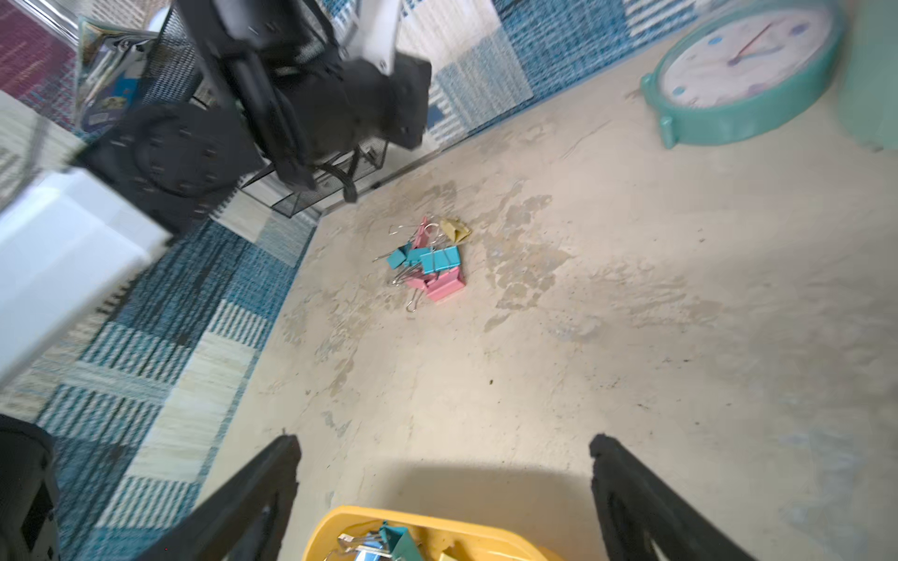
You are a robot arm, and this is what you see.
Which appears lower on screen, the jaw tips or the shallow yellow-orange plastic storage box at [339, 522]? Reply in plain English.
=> The shallow yellow-orange plastic storage box at [339, 522] is lower in the picture.
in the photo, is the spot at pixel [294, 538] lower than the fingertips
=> Yes.
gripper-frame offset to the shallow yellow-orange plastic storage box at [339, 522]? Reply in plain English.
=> The fingertips will meet the shallow yellow-orange plastic storage box at [339, 522] after a gripper-frame move of 9.5cm left, 22.1cm down and 9.7cm forward.
